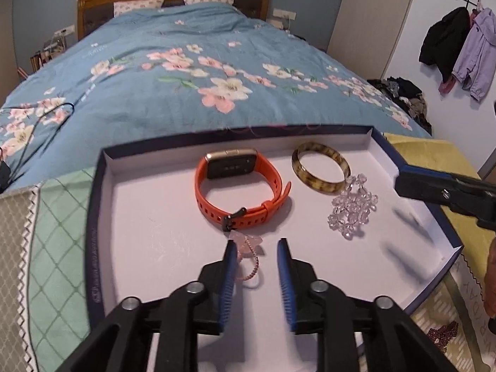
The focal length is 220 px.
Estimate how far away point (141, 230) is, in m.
0.14
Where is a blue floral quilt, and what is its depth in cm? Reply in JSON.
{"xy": [198, 67], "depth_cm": 47.0}
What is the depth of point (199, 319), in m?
0.06
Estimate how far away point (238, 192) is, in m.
0.17
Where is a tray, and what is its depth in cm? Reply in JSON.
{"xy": [151, 241], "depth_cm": 13.5}
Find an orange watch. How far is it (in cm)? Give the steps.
Location: (231, 163)
Opposite edges: (204, 156), (268, 219)
Apparent span = √((268 − 204)² + (219 − 156)²) = 90 px
True span ≈ 6.7 cm
Distance = focal length × true span ÷ apparent span = 220 × 6.7 ÷ 90 = 16.4 cm
